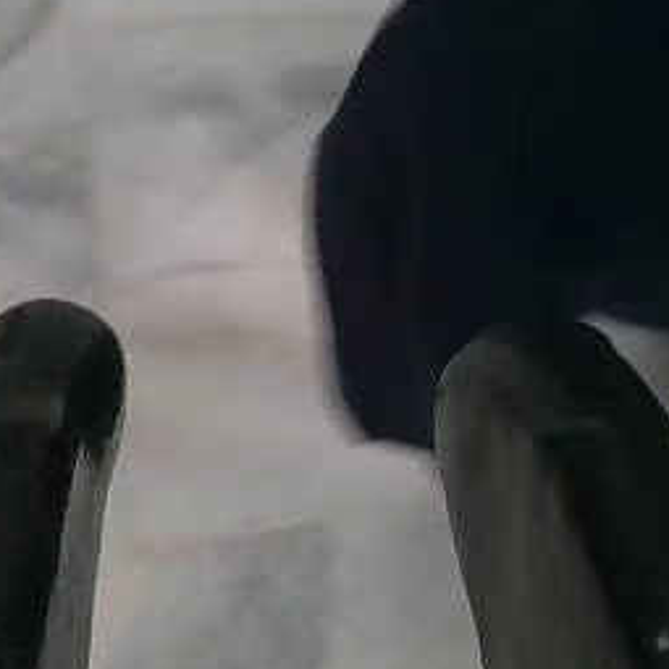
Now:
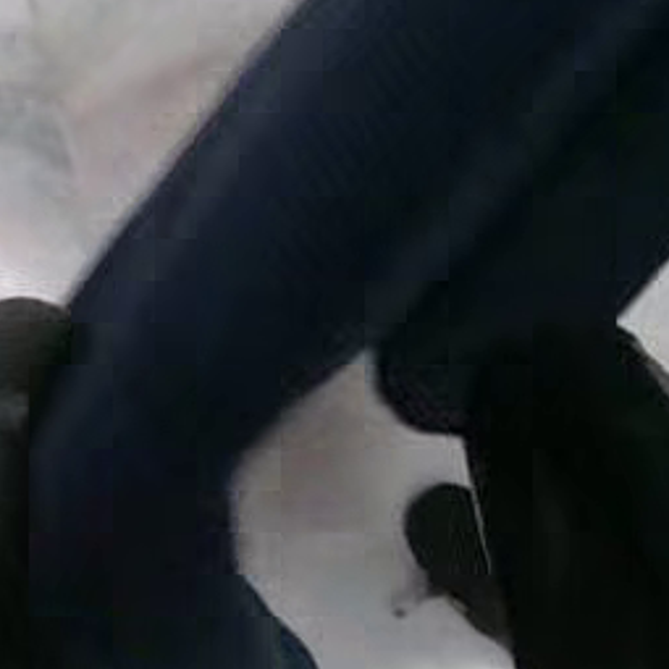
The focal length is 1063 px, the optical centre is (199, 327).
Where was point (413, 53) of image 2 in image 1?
moved
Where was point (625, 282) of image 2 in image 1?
on the gripper
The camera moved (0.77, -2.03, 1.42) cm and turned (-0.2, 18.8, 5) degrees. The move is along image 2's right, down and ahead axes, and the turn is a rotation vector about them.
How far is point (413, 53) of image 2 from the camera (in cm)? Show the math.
Match in image 1: it moved, so can't triangulate
Depth by eye ≈ 6.9 cm
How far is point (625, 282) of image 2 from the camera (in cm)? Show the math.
Match in image 1: it moves with the camera, so can't triangulate
Depth by eye ≈ 10.4 cm
